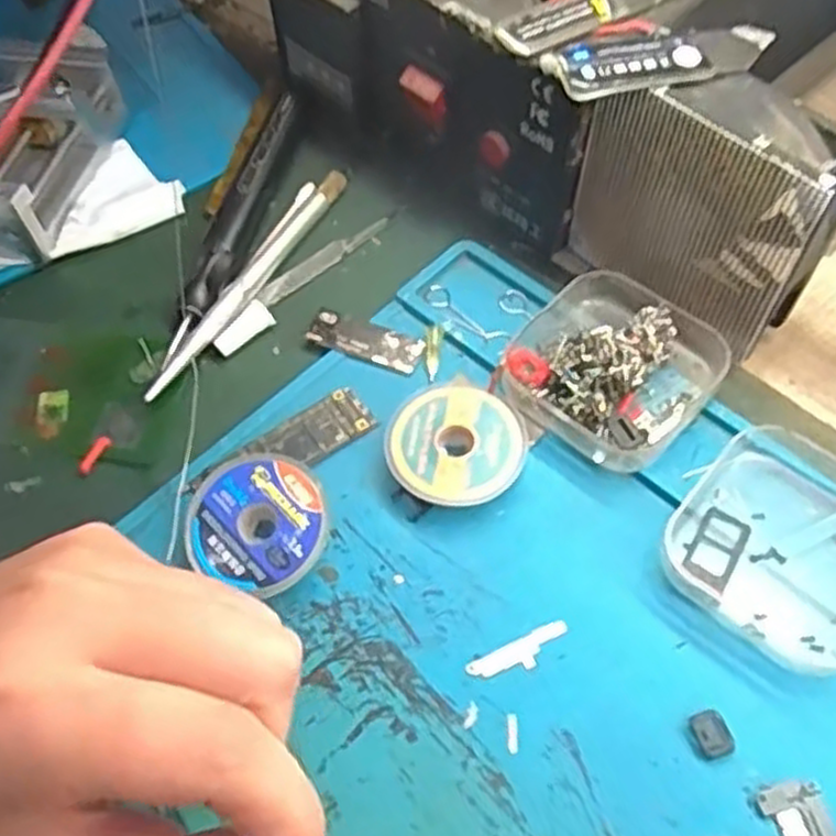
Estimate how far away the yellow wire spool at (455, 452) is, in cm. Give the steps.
Opposite edges: (383, 445), (528, 445)
Actual size ~ 4.8 cm
Apparent size = 528 - 383 = 145 px
Focal length ~ 850 px
Distance = focal length * actual size / apparent size = 850 * 4.8 / 145 = 28.1 cm
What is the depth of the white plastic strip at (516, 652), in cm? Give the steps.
Opposite edges: (468, 675), (567, 624)
Actual size ~ 3.3 cm
Apparent size = sqrt((567 - 468)**2 + (675 - 624)**2) = 111 px
Distance = focal length * actual size / apparent size = 850 * 3.3 / 111 = 25.3 cm
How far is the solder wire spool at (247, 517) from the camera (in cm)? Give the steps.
Opposite edges: (262, 453), (262, 600)
Actual size ~ 4.6 cm
Apparent size = 600 - 453 = 147 px
Distance = focal length * actual size / apparent size = 850 * 4.6 / 147 = 26.6 cm
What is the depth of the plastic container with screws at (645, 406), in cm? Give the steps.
Opposite edges: (531, 319), (694, 419)
Actual size ~ 6.6 cm
Apparent size = sqrt((694 - 531)**2 + (419 - 319)**2) = 191 px
Distance = focal length * actual size / apparent size = 850 * 6.6 / 191 = 29.4 cm
